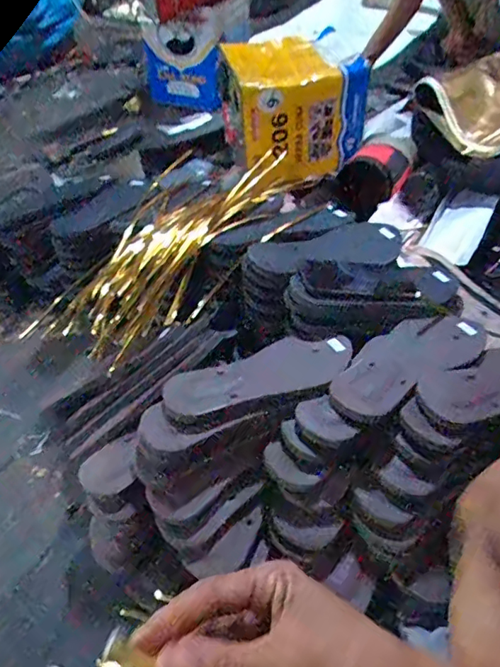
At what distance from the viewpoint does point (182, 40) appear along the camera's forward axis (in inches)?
55.34

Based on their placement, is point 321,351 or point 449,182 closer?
point 321,351

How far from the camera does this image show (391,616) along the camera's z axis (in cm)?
51.8

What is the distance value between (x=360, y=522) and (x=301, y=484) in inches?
2.74

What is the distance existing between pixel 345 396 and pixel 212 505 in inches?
7.13

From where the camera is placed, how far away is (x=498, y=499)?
50.9 cm

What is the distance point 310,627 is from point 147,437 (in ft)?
1.072

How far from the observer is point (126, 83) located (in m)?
1.525

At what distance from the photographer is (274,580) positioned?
11.29 inches

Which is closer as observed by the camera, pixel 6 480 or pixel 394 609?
pixel 394 609

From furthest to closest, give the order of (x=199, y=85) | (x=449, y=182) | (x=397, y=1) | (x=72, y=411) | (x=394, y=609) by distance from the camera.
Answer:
(x=397, y=1) → (x=199, y=85) → (x=449, y=182) → (x=72, y=411) → (x=394, y=609)

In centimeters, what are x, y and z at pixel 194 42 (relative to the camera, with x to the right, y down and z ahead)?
(-14.9, -78.1, 141.5)

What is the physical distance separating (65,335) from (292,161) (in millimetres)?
630

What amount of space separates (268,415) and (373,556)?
6.94 inches

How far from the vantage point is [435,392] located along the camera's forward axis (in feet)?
1.852

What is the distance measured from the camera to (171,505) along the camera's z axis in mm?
551

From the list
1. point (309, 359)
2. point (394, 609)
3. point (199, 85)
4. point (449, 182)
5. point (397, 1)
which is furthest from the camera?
point (397, 1)

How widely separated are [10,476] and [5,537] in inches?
3.28

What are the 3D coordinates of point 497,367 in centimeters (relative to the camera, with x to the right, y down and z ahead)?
(29.2, 4.1, 62.1)

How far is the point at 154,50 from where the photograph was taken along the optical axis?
1441 millimetres

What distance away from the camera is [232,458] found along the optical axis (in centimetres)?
56.2

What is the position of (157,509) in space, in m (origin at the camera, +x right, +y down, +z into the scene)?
(-0.096, 0.183, 0.549)
